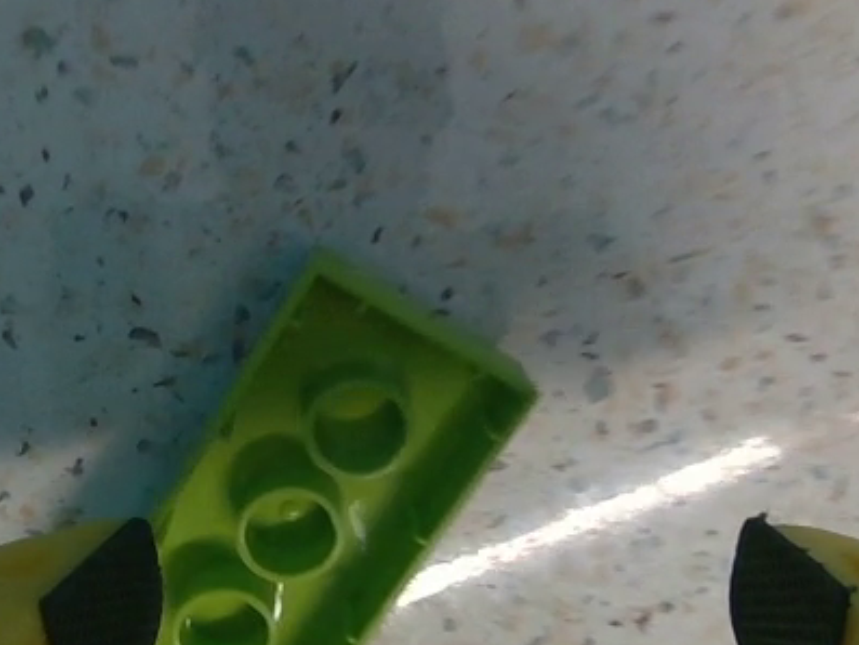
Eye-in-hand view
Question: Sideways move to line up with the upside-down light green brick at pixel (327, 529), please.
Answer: My estimate is 0.6 in to the left.

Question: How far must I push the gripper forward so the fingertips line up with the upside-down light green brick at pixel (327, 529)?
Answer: Around 0.4 in to go.

